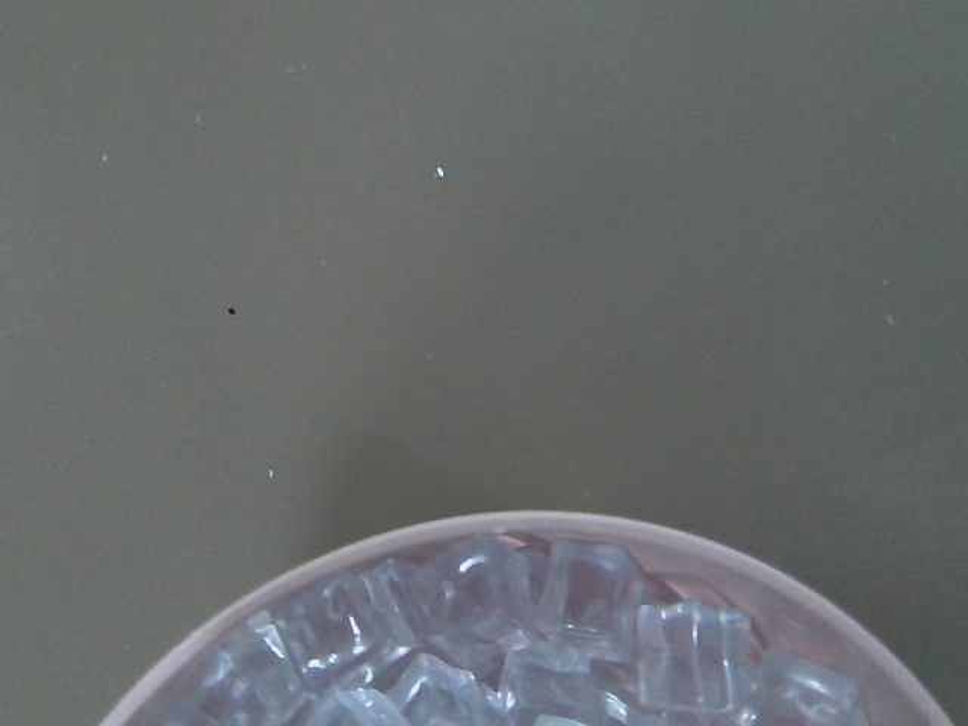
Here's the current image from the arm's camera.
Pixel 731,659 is 6.1cm above the tabletop.
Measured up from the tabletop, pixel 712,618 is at 6.0cm.
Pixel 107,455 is 0.0cm above the tabletop.
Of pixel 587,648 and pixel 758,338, pixel 758,338 is lower.
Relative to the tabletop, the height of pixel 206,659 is 7.1cm.
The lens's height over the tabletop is 23.0cm.
